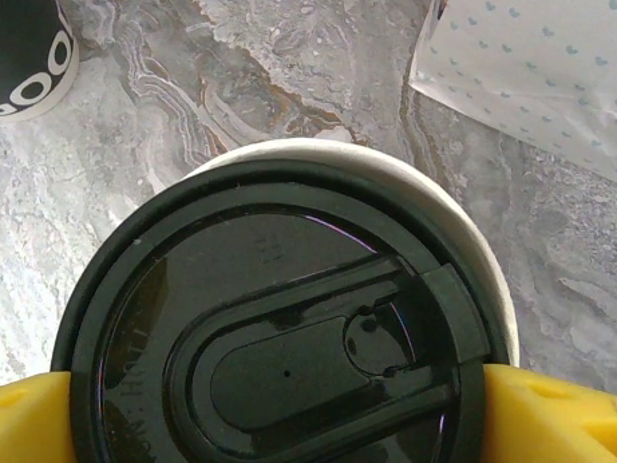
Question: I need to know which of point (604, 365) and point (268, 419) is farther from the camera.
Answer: point (604, 365)

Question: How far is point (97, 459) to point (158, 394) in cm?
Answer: 1.5

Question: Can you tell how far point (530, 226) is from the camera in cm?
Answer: 22.7

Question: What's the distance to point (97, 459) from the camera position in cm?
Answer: 8.9

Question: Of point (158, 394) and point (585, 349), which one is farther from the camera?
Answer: point (585, 349)

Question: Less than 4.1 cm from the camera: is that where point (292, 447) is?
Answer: no

